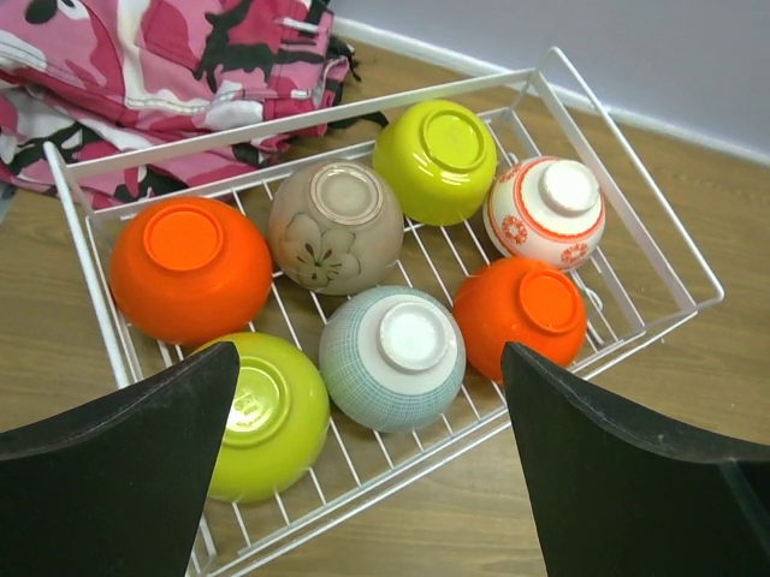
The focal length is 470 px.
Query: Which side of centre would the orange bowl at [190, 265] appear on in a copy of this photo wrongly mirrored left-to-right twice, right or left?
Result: Left.
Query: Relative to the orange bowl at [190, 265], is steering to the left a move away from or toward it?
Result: Toward.
